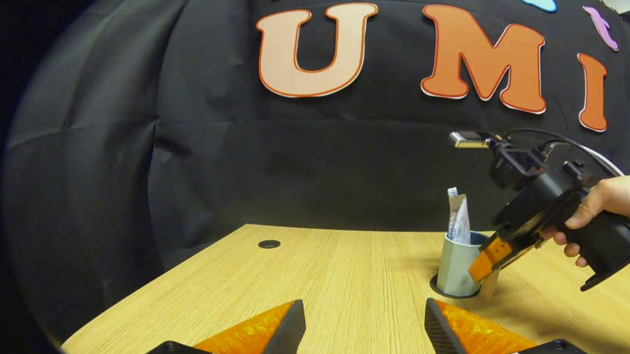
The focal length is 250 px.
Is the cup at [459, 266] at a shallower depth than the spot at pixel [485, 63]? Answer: Yep.
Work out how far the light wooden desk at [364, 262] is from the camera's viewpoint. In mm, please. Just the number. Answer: 472
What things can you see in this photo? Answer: There is a wooden table, a cup with items in it, a hand holding a black and orange gripper, a dark cloth backdrop and some large letters.
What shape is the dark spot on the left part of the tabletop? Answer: It looks round, like a flattened oval from this angle.
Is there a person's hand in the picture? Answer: Yes, on the right.
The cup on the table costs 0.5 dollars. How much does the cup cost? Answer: 0.5 dollars
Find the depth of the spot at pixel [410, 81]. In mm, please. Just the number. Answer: 507
